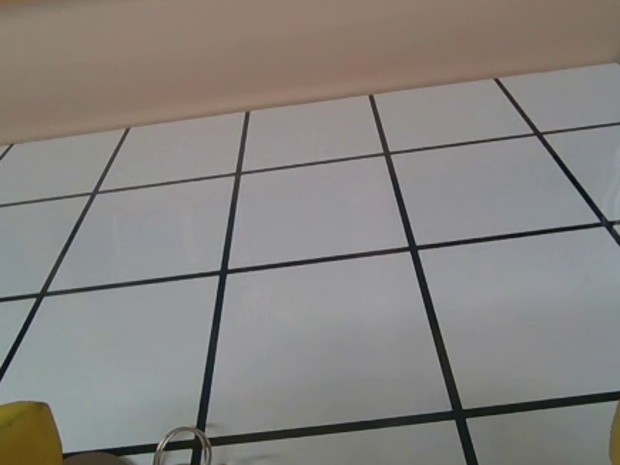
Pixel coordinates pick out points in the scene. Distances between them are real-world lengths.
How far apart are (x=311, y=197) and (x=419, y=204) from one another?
2.58 inches

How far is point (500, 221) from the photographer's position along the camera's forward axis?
0.978 feet

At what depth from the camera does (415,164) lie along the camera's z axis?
35.6cm

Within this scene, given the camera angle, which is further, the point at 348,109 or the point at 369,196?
the point at 348,109

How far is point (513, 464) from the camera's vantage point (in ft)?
0.631

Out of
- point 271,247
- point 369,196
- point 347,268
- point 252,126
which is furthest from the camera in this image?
point 252,126

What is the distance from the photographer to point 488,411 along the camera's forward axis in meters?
0.210

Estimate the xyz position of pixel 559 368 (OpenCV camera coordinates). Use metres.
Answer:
(0.098, 0.054, 0.220)

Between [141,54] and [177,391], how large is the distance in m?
0.328

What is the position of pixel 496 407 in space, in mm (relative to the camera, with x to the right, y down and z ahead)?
(70, 66, 211)

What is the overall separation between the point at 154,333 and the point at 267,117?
0.733 ft

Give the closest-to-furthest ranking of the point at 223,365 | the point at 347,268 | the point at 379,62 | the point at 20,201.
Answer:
1. the point at 223,365
2. the point at 347,268
3. the point at 20,201
4. the point at 379,62

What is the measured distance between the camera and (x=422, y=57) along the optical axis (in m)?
0.476

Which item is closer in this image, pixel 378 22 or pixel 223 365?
pixel 223 365

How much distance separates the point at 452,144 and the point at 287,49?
18.0 centimetres

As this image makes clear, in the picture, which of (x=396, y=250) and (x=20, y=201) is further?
(x=20, y=201)

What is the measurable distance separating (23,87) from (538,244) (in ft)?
1.433

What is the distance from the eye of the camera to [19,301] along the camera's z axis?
301mm

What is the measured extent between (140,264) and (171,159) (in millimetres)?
118

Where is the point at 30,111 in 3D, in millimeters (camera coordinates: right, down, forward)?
(-248, -107, 498)

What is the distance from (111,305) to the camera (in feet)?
0.945

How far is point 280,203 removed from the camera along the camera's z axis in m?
0.341

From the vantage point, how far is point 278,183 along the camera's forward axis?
0.361m
